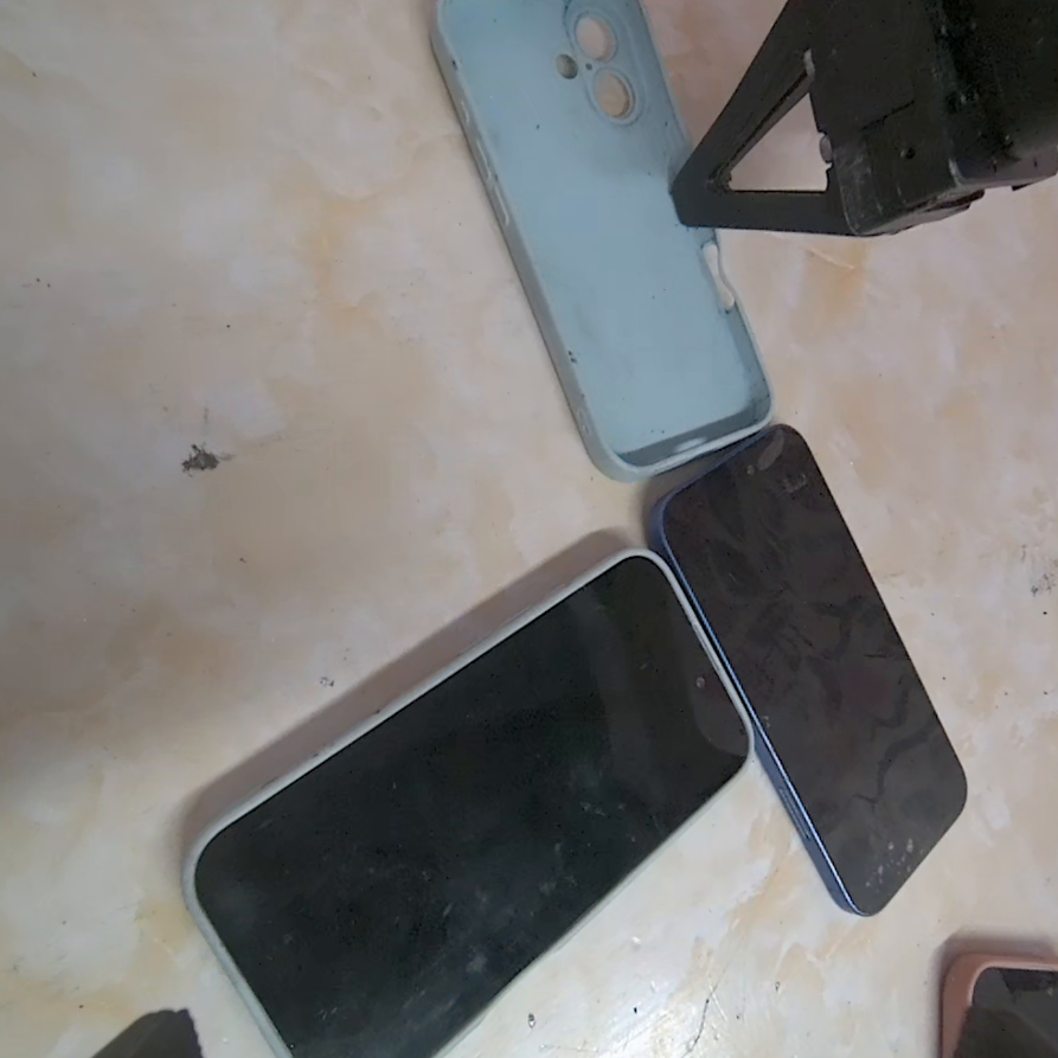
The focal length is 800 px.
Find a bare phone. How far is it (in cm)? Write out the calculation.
Pixel: (812, 679)
Edge pixels: (712, 462), (918, 864)
Size in pixels = sqrt((918 - 712)^2 + (864 - 462)^2) = 452 px
True size ≈ 14.8 cm
Distance = focal length * true size / size in pixels = 800 * 14.8 / 452 = 26.2 cm
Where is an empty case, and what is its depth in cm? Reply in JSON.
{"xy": [604, 241], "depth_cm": 26.1}
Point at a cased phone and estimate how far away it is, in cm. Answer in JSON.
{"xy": [468, 827], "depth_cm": 20.4}
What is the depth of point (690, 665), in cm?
24.2
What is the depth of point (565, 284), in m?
0.251
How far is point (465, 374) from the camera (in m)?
0.232
